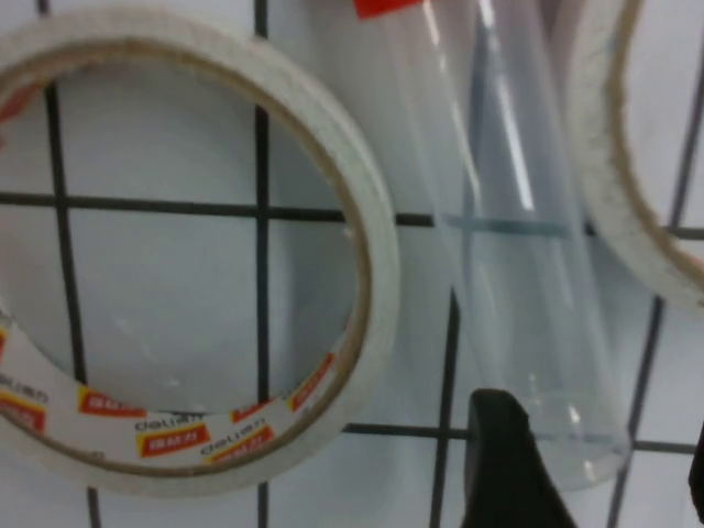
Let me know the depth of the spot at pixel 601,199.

4.9 in.

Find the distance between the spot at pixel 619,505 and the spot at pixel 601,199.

It comes to 2.8 in.

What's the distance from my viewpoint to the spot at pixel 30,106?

Around 5.2 in.

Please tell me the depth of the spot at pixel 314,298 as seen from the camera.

Approximately 5.4 in.

